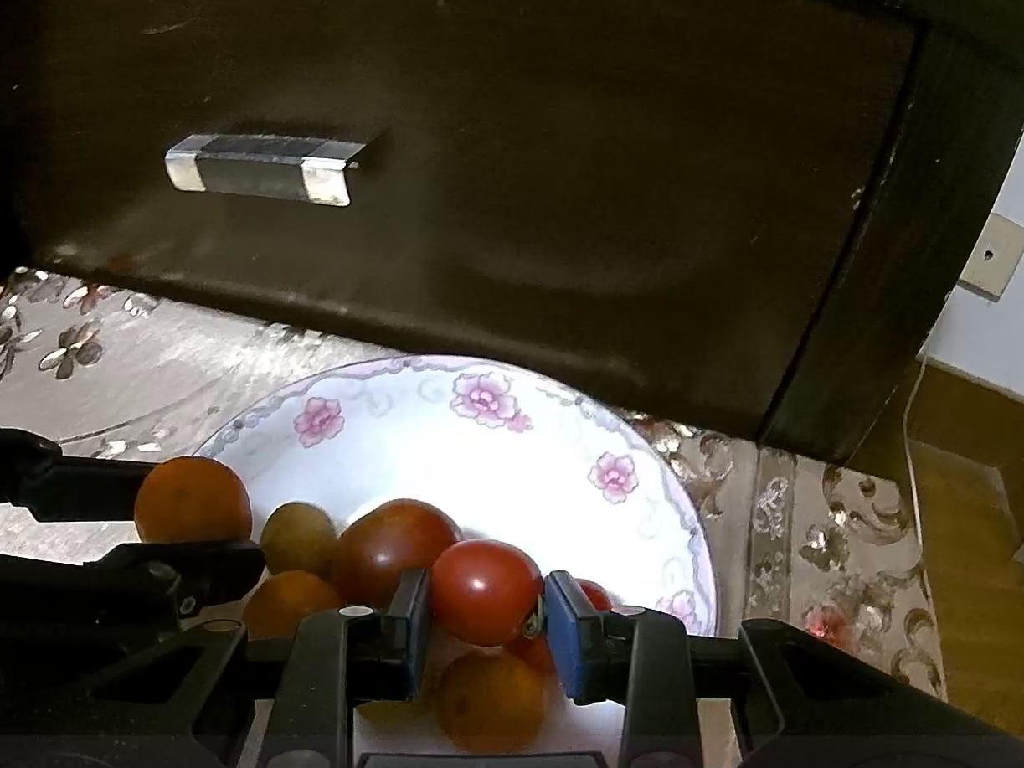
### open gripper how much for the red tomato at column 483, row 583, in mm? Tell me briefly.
Something like 25 mm.

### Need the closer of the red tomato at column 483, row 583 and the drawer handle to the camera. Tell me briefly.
The closer one is the red tomato.

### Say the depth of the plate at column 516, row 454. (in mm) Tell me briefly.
Roughly 234 mm.

